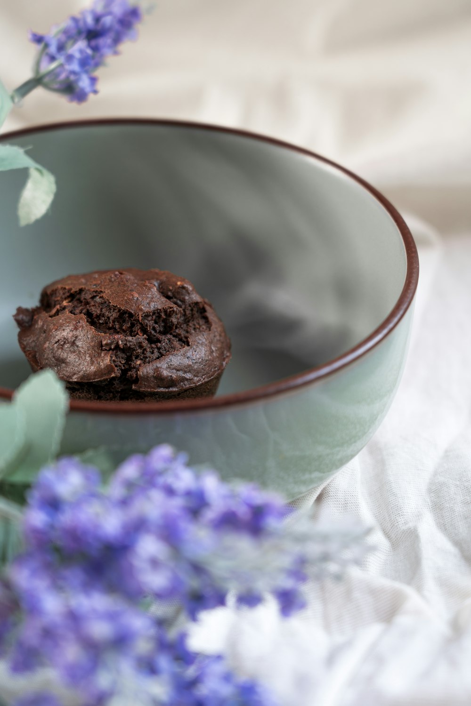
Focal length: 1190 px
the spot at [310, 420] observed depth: 33cm.
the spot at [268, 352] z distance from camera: 48cm.
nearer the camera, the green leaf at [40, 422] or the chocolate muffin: The green leaf.
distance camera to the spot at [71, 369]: 39cm.
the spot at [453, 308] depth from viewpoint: 53cm.
